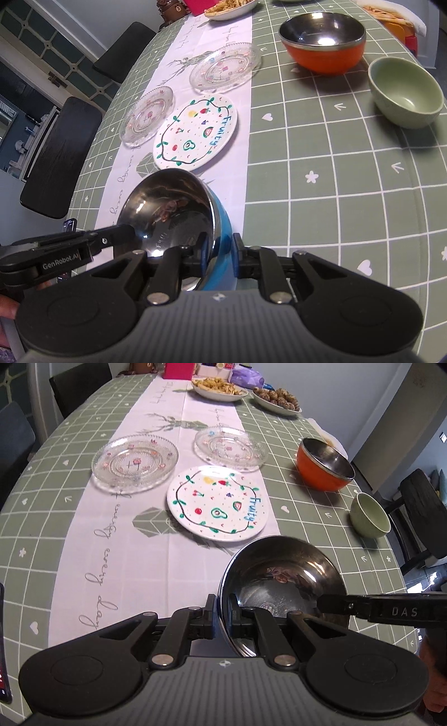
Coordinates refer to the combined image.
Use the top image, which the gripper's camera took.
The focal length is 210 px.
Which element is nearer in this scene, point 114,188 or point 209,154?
point 209,154

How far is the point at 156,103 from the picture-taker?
1.383 ft

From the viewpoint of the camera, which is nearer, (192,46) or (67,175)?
(192,46)

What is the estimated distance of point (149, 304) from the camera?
0.05 meters

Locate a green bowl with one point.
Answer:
[406,94]

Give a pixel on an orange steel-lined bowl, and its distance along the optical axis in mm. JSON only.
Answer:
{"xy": [324, 56], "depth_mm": 197}

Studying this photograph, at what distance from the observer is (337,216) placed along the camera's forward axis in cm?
17.9

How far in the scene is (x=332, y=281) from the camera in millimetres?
60

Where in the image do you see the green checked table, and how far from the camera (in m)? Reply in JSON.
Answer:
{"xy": [321, 173], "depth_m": 0.204}

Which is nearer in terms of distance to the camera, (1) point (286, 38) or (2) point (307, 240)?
(2) point (307, 240)

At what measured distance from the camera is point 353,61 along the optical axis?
0.646 feet

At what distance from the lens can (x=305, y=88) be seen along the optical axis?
25.9 centimetres

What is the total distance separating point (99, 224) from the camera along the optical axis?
1.140 feet

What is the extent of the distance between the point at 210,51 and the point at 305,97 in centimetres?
30.8

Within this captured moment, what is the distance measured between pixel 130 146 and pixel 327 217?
37.9 centimetres

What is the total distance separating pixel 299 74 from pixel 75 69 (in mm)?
1896

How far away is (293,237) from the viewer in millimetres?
193

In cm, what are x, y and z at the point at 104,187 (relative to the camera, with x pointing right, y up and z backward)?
(-23.9, 0.1, -38.7)

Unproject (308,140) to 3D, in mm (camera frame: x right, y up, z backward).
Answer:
(103, 55, -225)

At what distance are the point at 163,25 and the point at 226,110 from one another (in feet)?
3.01
